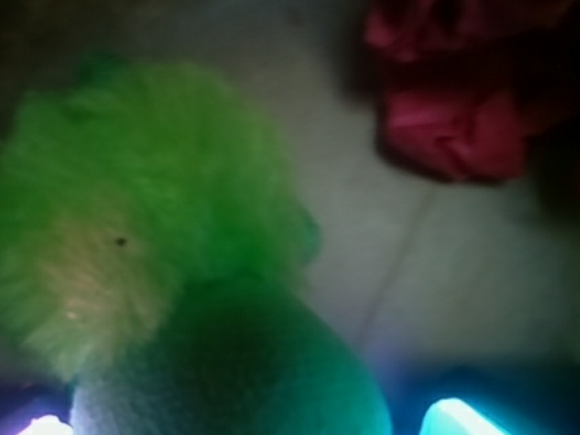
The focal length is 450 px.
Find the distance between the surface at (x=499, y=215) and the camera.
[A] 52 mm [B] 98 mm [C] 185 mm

[B]

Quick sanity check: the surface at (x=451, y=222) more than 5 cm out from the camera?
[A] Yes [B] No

[A]

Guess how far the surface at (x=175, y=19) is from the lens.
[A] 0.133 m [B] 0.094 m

[B]

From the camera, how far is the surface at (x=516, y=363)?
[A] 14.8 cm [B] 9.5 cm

[B]

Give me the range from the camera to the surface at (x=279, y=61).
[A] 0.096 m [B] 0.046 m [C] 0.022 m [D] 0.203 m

[A]

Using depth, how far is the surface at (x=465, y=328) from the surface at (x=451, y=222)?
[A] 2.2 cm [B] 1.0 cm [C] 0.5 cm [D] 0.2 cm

[A]

